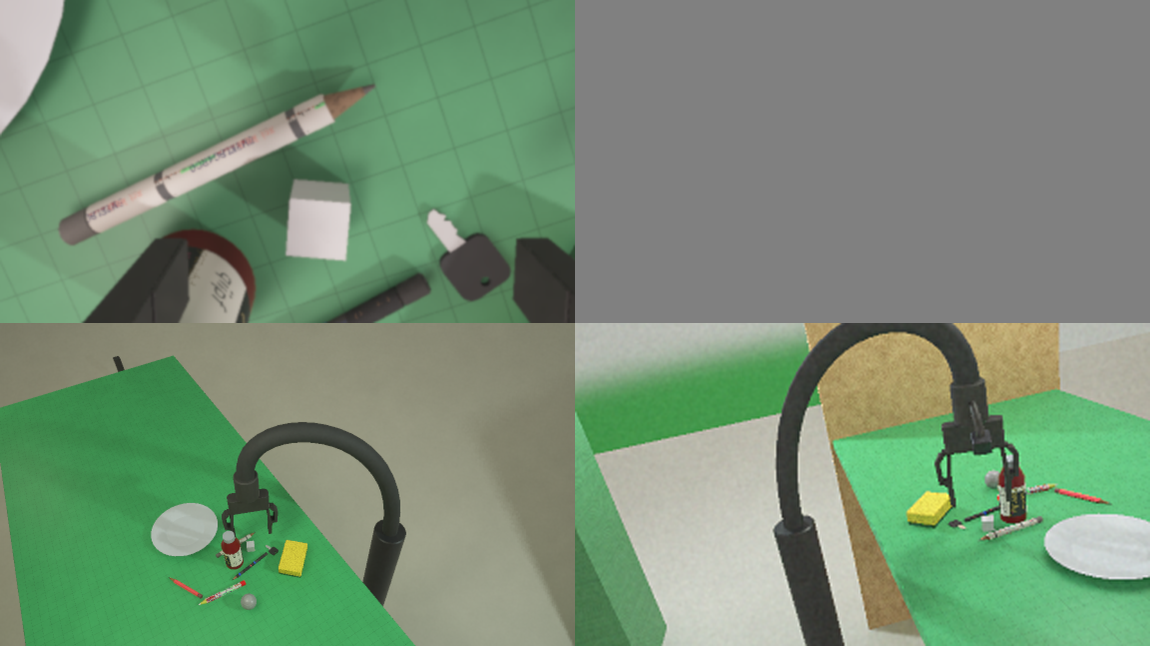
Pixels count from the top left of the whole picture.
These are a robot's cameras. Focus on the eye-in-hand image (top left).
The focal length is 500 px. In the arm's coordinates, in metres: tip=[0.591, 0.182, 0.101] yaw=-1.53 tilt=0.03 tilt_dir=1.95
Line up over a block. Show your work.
Block: at (318, 220)
Spot straight below the gripper: (346, 215)
Offset right in the image ≈ -0.009 m
Offset up in the image ≈ -0.002 m
Image right, in the arm's axes = (cos(yaw), sin(yaw)) = (cos(-1.53), sin(-1.53)) = (0.041, -0.999)
Image up, in the arm's axes = (-sin(yaw), cos(yaw)) = (0.999, 0.041)
Move = offset right × image right + offset up × image up = -0.009 × (0.041, -0.999) + (-0.002) × (0.999, 0.041) = (-0.002, 0.009) m
New position = tip + move = (0.591, 0.182) + (-0.002, 0.009) = (0.589, 0.191) m
Distance to move = √((-0.002)² + 0.009²) = 0.009 m
Lined up to begin with (within 0.02 m)? 0.009 < 0.02, so yes
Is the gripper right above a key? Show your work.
Key: at (469, 258)
Spot straight below the gripper: (346, 215)
Offset right in the image ≈ 0.049 m
Offset up in the image ≈ -0.025 m
Image right, in the arm's axes = (cos(yaw), sin(yaw)) = (cos(-1.53), sin(-1.53)) = (0.041, -0.999)
Image up, in the arm's axes = (-sin(yaw), cos(yaw)) = (0.999, 0.041)
Move = offset right × image right + offset up × image up = 0.049 × (0.041, -0.999) + (-0.025) × (0.999, 0.041) = (-0.023, -0.050) m
New position = tip + move = (0.591, 0.182) + (-0.023, -0.050) = (0.568, 0.132) m
Distance to move = √((-0.023)² + (-0.050)²) = 0.055 m
Lined up (within 0.02 m)? 0.055 ≥ 0.02, so no
